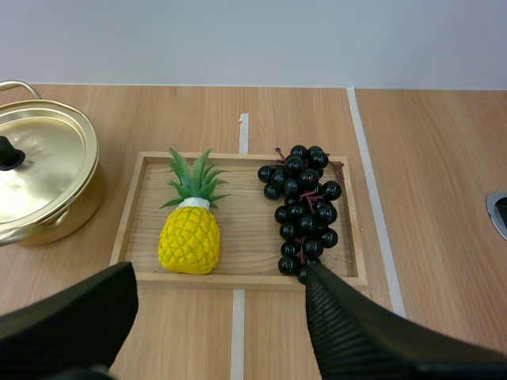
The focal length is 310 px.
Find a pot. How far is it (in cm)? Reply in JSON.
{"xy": [32, 181], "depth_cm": 29.9}
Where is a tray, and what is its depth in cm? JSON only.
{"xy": [245, 229], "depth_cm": 34.8}
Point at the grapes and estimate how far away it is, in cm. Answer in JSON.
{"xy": [307, 180], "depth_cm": 31.1}
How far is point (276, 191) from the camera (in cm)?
35.2
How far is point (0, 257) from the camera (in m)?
0.337
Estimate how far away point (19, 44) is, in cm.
41.8
